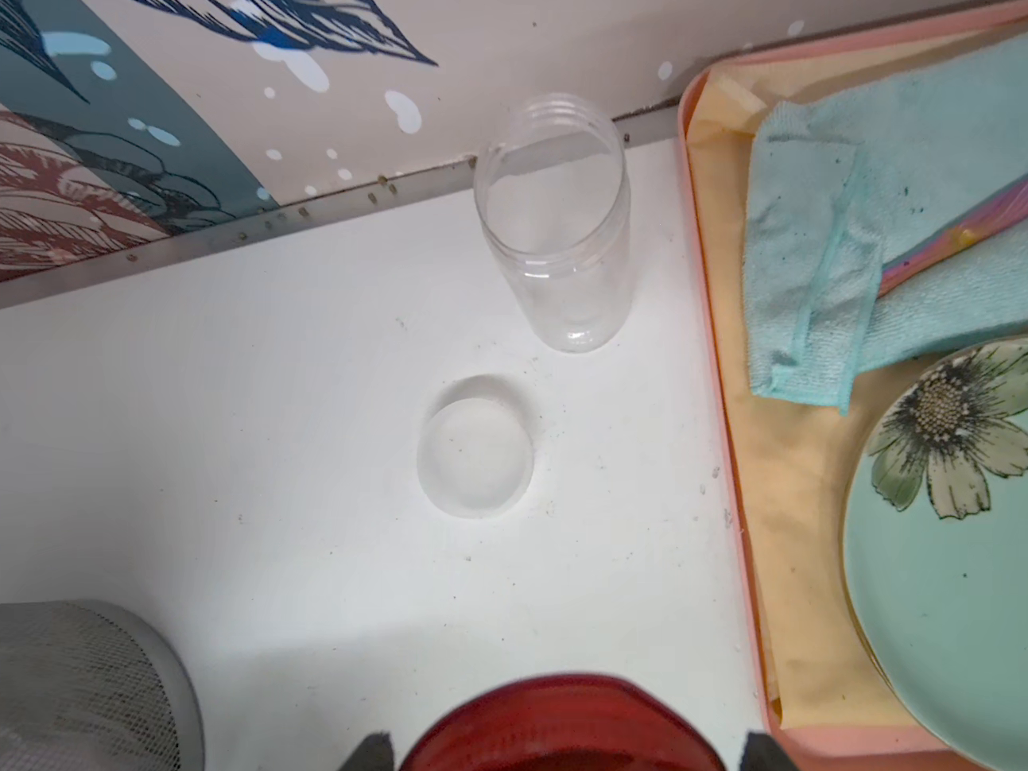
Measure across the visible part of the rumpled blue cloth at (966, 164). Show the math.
Physical span ~ 14.1 cm
Endpoints: (935, 64), (1017, 329)
Span in pixels = sqrt((1017 - 935)**2 + (329 - 64)**2) = 277 px
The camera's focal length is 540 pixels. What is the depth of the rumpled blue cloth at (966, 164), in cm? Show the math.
Distance = focal length * physical span / span in pixels = 540 * 14.1 / 277 = 27.5 cm
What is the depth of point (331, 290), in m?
0.349
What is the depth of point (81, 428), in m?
0.358
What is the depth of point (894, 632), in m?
0.265
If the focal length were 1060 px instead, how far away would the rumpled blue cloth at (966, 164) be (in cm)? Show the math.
Distance = focal length * physical span / span in pixels = 1060 * 14.1 / 277 = 54.0 cm
